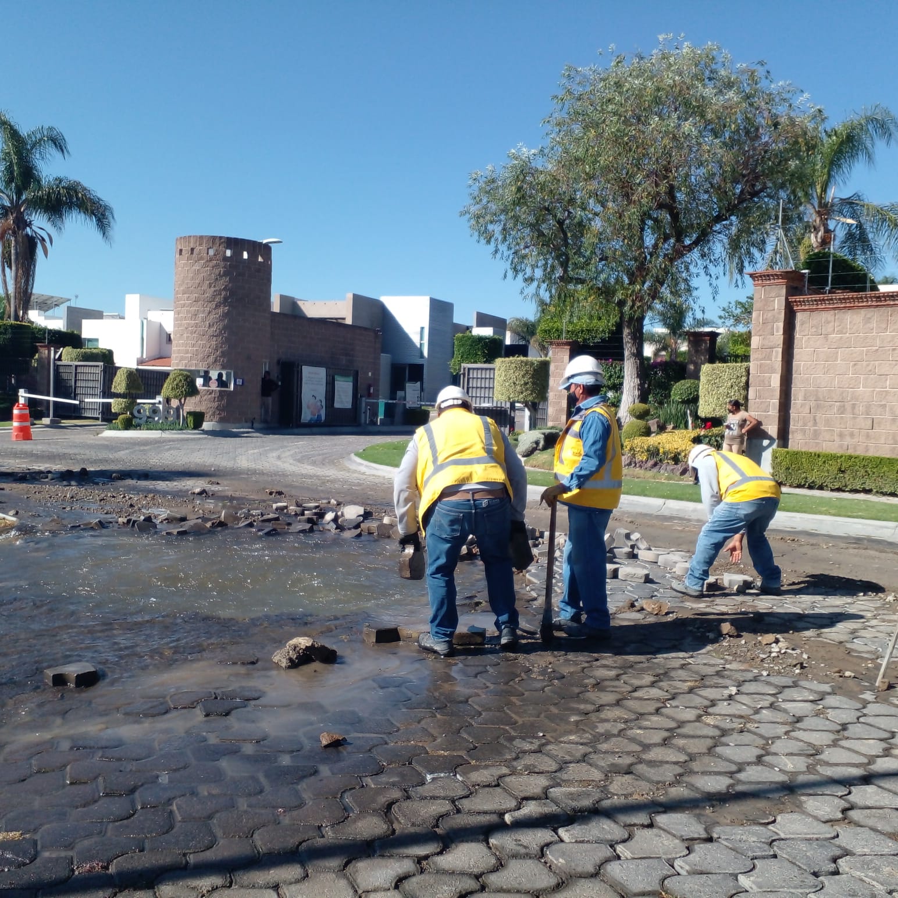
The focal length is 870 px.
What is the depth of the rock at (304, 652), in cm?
514.1
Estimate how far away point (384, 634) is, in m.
5.652
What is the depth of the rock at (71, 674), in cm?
459.8
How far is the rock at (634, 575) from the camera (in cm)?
779.1
